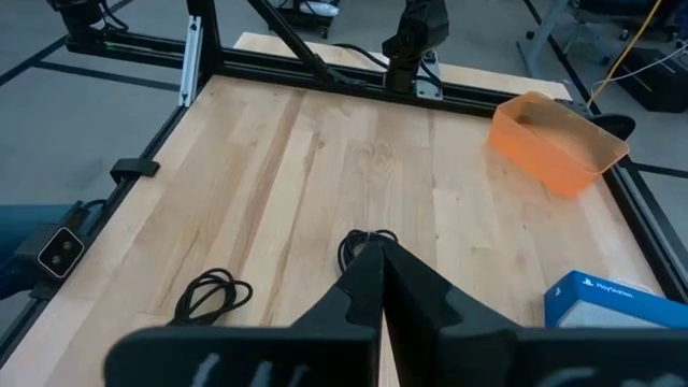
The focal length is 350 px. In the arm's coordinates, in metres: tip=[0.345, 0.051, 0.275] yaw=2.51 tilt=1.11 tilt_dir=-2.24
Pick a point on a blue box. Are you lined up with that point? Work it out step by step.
Blue box: pixel (591, 302)
Going straight down, the gripper lands: below the image
Error right in the image ≈ 0.257 m
Error up in the image ≈ 0.099 m
Image right, in the arm's axes = (cos(yaw), sin(yaw)) = (cos(2.51), sin(2.51)) = (-0.807, 0.590)
Image up, in the arm's axes = (-sin(yaw), cos(yaw)) = (-0.590, -0.807)
Move = error right × image right + error up × image up = 0.257 × (-0.807, 0.590) + 0.099 × (-0.590, -0.807) = (-0.266, 0.072) m
New position = tip + move = (0.345, 0.051) + (-0.266, 0.072) = (0.079, 0.123) m
Distance to move = √((-0.266)² + 0.072²) = 0.276 m
Lined up (within 0.02 m)? 0.276 ≥ 0.02, so no
